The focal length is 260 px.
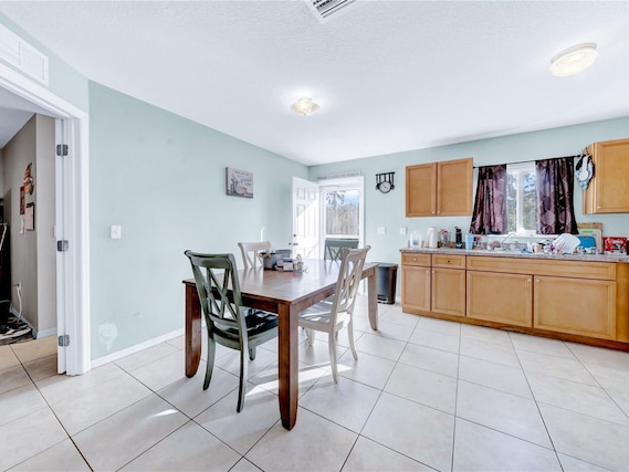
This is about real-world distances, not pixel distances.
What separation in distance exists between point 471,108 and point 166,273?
143 inches

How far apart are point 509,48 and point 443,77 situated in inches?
17.3

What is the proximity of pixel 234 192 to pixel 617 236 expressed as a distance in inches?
177

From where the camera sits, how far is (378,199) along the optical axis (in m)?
4.44

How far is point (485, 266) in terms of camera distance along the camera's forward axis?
310 centimetres

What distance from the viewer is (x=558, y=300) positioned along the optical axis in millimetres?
2777

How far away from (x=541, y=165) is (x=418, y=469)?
366 centimetres

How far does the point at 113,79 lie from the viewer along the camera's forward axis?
2097 millimetres

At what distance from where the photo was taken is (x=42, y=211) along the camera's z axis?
2642 mm

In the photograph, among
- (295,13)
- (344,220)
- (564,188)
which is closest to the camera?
(295,13)

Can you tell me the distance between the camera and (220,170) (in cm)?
330

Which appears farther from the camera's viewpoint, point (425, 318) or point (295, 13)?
point (425, 318)

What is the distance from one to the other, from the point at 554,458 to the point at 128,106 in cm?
391

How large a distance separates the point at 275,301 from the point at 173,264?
1.77m

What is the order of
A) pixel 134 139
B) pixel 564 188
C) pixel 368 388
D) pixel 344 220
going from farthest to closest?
1. pixel 344 220
2. pixel 564 188
3. pixel 134 139
4. pixel 368 388

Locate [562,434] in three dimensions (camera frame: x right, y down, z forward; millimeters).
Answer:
(1401, 1131, 1530)

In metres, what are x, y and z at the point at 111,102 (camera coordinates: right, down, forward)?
(-1.81, -1.19, 2.22)

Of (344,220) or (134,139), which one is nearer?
(134,139)

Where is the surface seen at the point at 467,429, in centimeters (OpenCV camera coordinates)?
(89, 113, 155)

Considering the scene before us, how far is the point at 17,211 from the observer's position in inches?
123

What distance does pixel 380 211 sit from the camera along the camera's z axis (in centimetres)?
442

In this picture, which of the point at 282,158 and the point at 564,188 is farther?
the point at 282,158

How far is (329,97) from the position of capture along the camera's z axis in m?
2.48
